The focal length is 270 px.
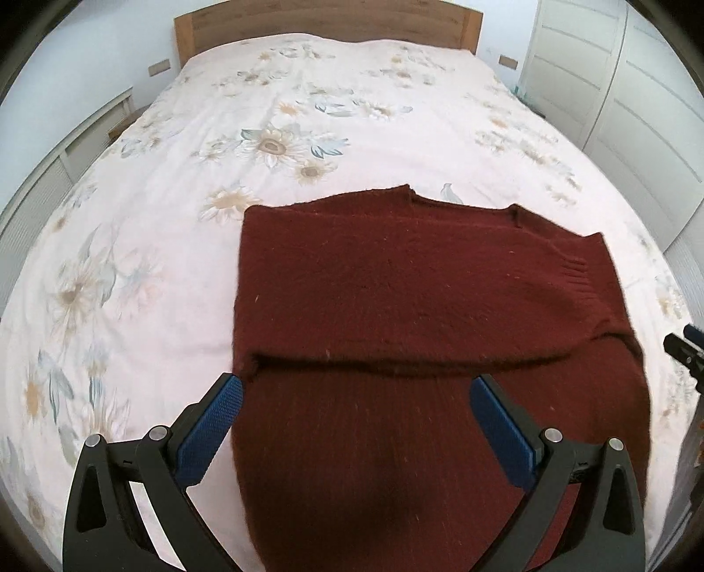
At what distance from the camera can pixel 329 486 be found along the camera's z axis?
0.162 meters

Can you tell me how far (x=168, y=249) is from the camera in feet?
0.874

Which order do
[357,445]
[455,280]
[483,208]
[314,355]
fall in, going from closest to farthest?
[357,445] < [314,355] < [455,280] < [483,208]

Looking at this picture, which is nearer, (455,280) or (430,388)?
(430,388)

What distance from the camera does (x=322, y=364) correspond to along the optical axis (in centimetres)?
21.0

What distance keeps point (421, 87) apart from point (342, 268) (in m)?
0.796

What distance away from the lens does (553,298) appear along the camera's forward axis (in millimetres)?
253

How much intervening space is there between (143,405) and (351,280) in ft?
0.778

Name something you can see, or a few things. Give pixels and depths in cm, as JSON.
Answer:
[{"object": "bed", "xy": [131, 229], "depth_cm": 28.4}, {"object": "maroon sweater", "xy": [418, 299], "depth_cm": 24.5}]

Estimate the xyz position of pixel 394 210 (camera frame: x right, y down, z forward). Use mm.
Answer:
(45, -100, 301)

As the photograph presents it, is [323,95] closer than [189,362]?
No

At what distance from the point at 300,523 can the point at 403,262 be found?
0.249 m

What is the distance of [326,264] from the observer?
25.5 centimetres

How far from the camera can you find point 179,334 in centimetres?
21.9

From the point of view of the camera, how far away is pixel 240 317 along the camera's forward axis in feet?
0.727

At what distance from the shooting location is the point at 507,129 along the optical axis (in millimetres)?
545

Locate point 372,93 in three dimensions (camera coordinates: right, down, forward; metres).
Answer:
(0.044, -0.546, 0.578)

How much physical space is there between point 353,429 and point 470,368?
11.1cm
